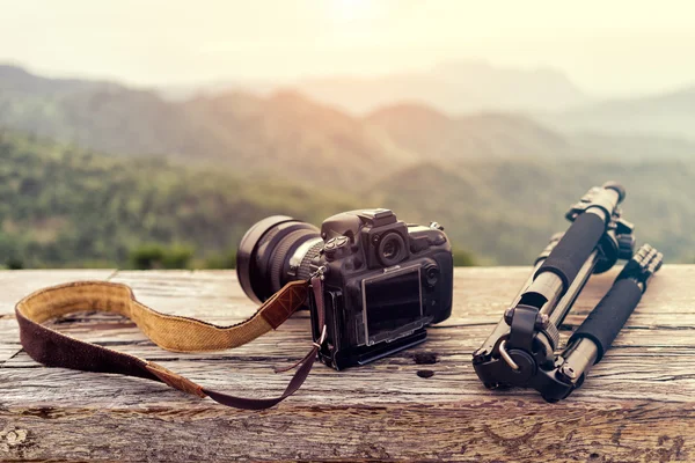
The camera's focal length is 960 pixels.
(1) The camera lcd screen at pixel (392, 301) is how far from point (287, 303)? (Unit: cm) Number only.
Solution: 8.7
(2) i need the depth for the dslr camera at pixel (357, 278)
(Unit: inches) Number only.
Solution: 29.4
